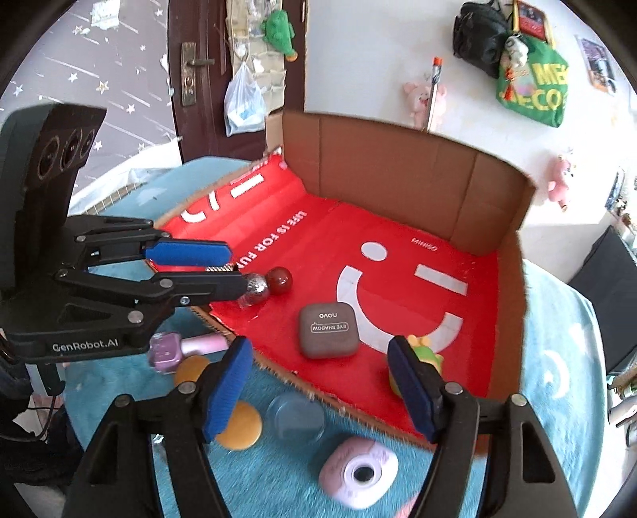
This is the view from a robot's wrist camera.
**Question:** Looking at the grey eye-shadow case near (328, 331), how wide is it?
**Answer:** About 48 mm.

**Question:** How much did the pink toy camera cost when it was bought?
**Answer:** The photo can't tell.

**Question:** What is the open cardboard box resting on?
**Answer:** The cardboard box is resting on a blue cloth.

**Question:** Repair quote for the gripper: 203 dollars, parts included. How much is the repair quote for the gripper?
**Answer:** 203 dollars

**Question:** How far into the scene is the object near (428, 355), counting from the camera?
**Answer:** About 154 mm.

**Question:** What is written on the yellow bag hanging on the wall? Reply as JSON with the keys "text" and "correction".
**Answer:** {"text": "MCQ", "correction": "The hanging bag with writing is mainly green, not yellow."}

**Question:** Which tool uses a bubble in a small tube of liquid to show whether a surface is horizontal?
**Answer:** A spirit level uses a bubble in liquid to show whether a surface is horizontal.

